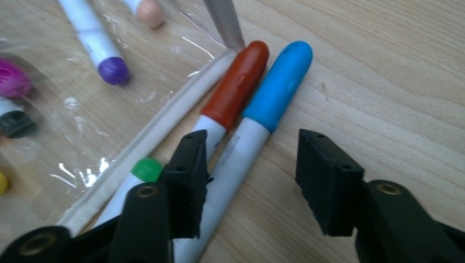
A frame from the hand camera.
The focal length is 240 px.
If the orange-red cap located at [238, 83] were pushed toward the right edge of the photo, would it get horizontally farther from the purple marker located at [105, 56]?
a: yes
b: no
-> a: yes
After the wrist spins the camera 180 degrees about its viewing axis, where does the purple marker located at [105, 56] appear, right or left?
a: right
b: left
-> a: right
